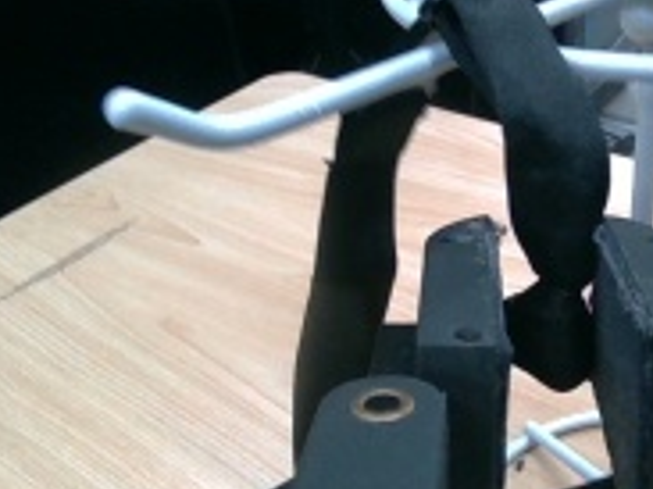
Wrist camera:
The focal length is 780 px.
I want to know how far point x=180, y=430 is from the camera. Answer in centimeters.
33.9 centimeters
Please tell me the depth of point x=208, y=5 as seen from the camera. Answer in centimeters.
134.3 centimeters
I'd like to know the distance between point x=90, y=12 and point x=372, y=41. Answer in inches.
19.6 inches
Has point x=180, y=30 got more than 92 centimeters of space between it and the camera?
yes
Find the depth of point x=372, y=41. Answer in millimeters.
1450 millimeters
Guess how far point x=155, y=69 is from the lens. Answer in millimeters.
1292 millimeters
